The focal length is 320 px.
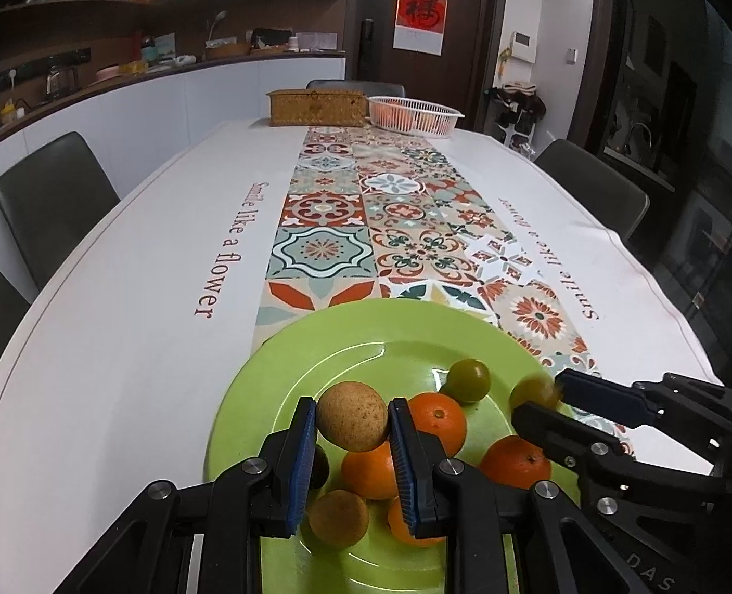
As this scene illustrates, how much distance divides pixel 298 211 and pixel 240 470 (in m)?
0.334

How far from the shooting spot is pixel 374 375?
0.646 feet

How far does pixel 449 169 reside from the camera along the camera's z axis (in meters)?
0.556

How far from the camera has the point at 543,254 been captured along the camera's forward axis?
1.173 feet

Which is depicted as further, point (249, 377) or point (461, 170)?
point (461, 170)

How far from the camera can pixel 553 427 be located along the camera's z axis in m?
0.105

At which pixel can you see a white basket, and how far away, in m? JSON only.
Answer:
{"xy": [415, 113], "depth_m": 0.693}

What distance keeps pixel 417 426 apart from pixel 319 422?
0.058 meters

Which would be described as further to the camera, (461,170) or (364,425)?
(461,170)

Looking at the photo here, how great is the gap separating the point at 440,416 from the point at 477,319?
0.099 m

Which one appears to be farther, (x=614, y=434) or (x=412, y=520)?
(x=614, y=434)

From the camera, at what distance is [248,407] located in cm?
15.9

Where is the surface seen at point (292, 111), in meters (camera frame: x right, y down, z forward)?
(-0.185, -0.490, 0.720)

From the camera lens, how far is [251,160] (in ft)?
1.687

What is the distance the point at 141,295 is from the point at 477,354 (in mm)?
287

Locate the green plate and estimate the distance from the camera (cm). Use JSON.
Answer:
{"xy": [252, 413], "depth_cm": 15.7}

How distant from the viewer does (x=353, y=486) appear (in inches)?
5.11

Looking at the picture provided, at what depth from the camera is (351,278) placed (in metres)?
0.278

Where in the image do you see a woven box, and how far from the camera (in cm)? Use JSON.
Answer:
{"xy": [316, 107], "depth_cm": 71.9}

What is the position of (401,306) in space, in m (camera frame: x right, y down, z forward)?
(0.026, 0.007, 0.228)
